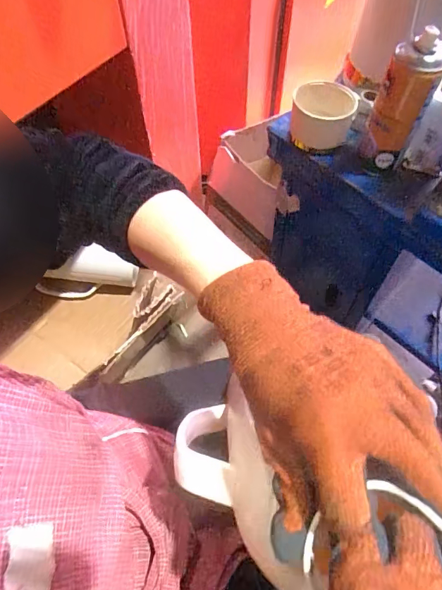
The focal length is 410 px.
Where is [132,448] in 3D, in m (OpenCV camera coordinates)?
(-0.088, 0.153, 0.425)

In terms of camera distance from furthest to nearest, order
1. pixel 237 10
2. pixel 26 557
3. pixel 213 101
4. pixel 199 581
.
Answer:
pixel 213 101, pixel 237 10, pixel 199 581, pixel 26 557

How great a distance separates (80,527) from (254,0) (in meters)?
1.12

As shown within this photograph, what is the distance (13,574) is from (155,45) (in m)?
0.70

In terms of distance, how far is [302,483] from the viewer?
190 millimetres

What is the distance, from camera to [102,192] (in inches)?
11.09

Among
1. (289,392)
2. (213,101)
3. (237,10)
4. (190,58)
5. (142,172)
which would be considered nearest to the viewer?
(289,392)

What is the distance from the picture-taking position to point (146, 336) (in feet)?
2.87

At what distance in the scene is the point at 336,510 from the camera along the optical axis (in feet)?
0.55

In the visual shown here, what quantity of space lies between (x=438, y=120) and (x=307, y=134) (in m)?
0.19

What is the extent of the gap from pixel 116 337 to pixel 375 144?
731mm

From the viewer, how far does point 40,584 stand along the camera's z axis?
0.22 m

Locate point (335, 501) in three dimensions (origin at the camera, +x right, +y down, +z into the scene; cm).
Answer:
(4.7, 8.4, 16.7)

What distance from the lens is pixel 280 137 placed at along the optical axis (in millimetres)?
592

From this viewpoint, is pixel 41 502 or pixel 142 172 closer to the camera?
pixel 41 502

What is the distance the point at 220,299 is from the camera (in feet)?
0.73

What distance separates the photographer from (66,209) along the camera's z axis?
0.989 ft

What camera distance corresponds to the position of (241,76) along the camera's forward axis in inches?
44.85

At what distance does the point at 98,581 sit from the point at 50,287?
816 mm

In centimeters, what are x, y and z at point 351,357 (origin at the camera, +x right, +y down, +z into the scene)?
(6.2, 2.9, 19.0)

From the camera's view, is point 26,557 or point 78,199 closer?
point 26,557

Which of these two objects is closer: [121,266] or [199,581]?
[199,581]

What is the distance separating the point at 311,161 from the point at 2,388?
505 millimetres
